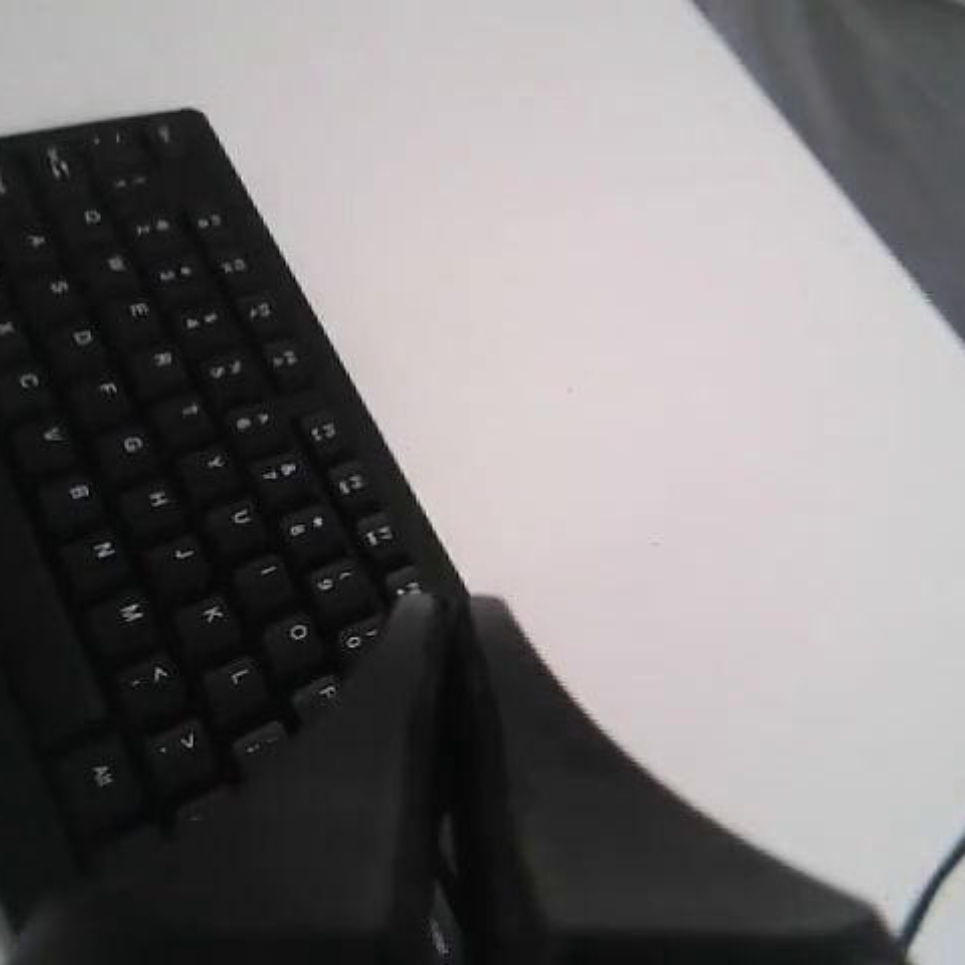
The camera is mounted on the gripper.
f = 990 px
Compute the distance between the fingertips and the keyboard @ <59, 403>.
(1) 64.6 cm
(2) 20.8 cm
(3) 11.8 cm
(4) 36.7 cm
(2) 20.8 cm
